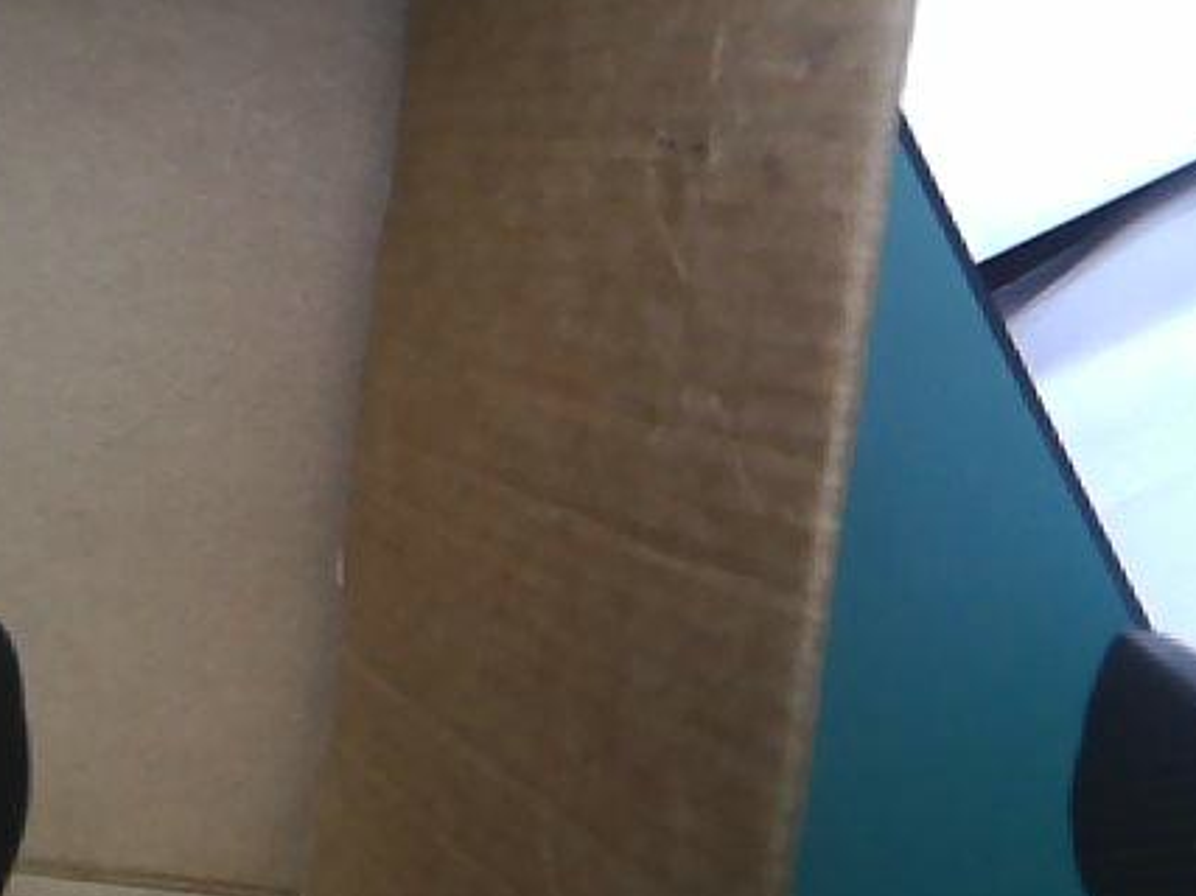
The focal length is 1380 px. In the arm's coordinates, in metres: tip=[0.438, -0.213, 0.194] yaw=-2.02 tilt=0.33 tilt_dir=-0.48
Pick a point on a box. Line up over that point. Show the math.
Box: pixel (43, 107)
Spot straight below the gripper: (537, 529)
Error right in the image ≈ -0.083 m
Error up in the image ≈ 0.069 m
Image right, in the arm's axes = (cos(yaw), sin(yaw)) = (cos(-2.02), sin(-2.02)) = (-0.434, -0.901)
Image up, in the arm's axes = (-sin(yaw), cos(yaw)) = (0.901, -0.434)
Move = error right × image right + error up × image up = -0.083 × (-0.434, -0.901) + 0.069 × (0.901, -0.434) = (0.098, 0.045) m
Goal = tip + move = (0.438, -0.213) + (0.098, 0.045) = (0.536, -0.168) m
Length of the move = √(0.098² + 0.045²) = 0.108 m
Already lined up (within 0.02 m)? 0.108 ≥ 0.02, so no
